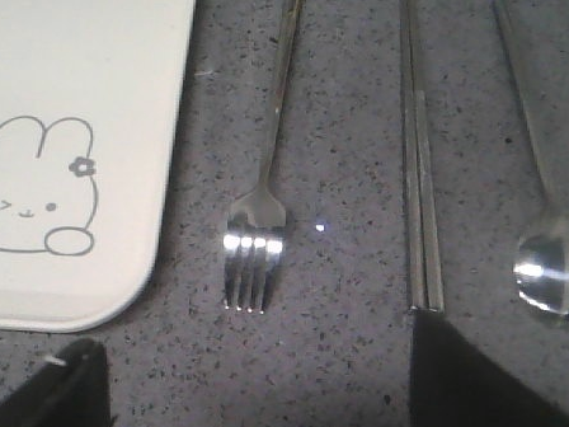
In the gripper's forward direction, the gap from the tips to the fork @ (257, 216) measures 15.6 centimeters.
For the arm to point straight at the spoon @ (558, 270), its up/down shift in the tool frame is 4.5 centimeters down.
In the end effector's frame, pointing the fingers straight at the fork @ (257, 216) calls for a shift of 0.2 centimeters left and 2.8 centimeters down.
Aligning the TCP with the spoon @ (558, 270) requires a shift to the right.
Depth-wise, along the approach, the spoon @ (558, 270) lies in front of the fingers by 13.8 centimeters.
